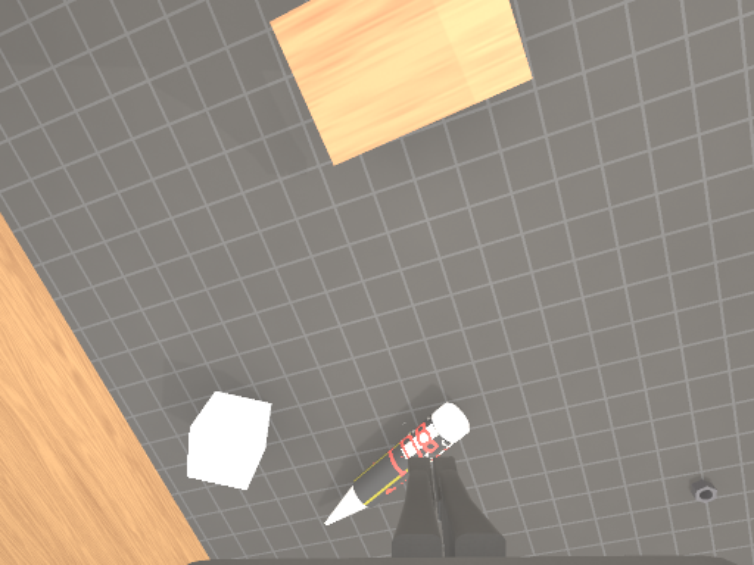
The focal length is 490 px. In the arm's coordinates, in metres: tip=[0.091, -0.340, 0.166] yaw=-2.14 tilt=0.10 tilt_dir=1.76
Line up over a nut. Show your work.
Nut: at (700, 492)
Spot straight below the gripper: (429, 328)
Gap right in the image ≈ 0.134 m
Gap up in the image ≈ -0.087 m
Image right, in the arm's axes = (cos(yaw), sin(yaw)) = (cos(-2.14), sin(-2.14)) = (-0.539, -0.842)
Image up, in the arm's axes = (-sin(yaw), cos(yaw)) = (0.842, -0.539)
Move = gap right × image right + gap up × image up = 0.134 × (-0.539, -0.842) + (-0.087) × (0.842, -0.539) = (-0.145, -0.066) m
Goal = tip + move = (0.091, -0.340) + (-0.145, -0.066) = (-0.054, -0.406) m
Distance to move = √((-0.145)² + (-0.066)²) = 0.159 m
Lined up before the move (within 0.02 m)? 0.159 ≥ 0.02, so no
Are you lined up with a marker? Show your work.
Marker: at (395, 461)
Spot straight below the gripper: (429, 328)
Gap right in the image ≈ -0.017 m
Gap up in the image ≈ -0.066 m
Image right, in the arm's axes = (cos(yaw), sin(yaw)) = (cos(-2.14), sin(-2.14)) = (-0.539, -0.842)
Image up, in the arm's axes = (-sin(yaw), cos(yaw)) = (0.842, -0.539)
Move = gap right × image right + gap up × image up = -0.017 × (-0.539, -0.842) + (-0.066) × (0.842, -0.539) = (-0.046, 0.050) m
Goal = tip + move = (0.091, -0.340) + (-0.046, 0.050) = (0.045, -0.290) m
Distance to move = √((-0.046)² + 0.050²) = 0.068 m
Lined up (within 0.02 m)? 0.068 ≥ 0.02, so no
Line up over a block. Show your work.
Block: at (396, 64)
Spot straight below the gripper: (429, 328)
Gap right in the image ≈ -0.009 m
Gap up in the image ≈ 0.113 m
Image right, in the arm's axes = (cos(yaw), sin(yaw)) = (cos(-2.14), sin(-2.14)) = (-0.539, -0.842)
Image up, in the arm's axes = (-sin(yaw), cos(yaw)) = (0.842, -0.539)
Move = gap right × image right + gap up × image up = -0.009 × (-0.539, -0.842) + 0.113 × (0.842, -0.539) = (0.100, -0.053) m
Goal = tip + move = (0.091, -0.340) + (0.100, -0.053) = (0.191, -0.393) m
Distance to move = √(0.100² + (-0.053)²) = 0.113 m
Lined up before the move (within 0.02 m)? 0.113 ≥ 0.02, so no
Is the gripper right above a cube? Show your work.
Cube: at (228, 440)
Spot straight below the gripper: (429, 328)
Gap right in the image ≈ -0.094 m
Gap up in the image ≈ -0.044 m
Image right, in the arm's axes = (cos(yaw), sin(yaw)) = (cos(-2.14), sin(-2.14)) = (-0.539, -0.842)
Image up, in the arm's axes = (-sin(yaw), cos(yaw)) = (0.842, -0.539)
Move = gap right × image right + gap up × image up = -0.094 × (-0.539, -0.842) + (-0.044) × (0.842, -0.539) = (0.014, 0.103) m
Goal = tip + move = (0.091, -0.340) + (0.014, 0.103) = (0.105, -0.237) m
Distance to move = √(0.014² + 0.103²) = 0.104 m
Lined up (within 0.02 m)? 0.104 ≥ 0.02, so no
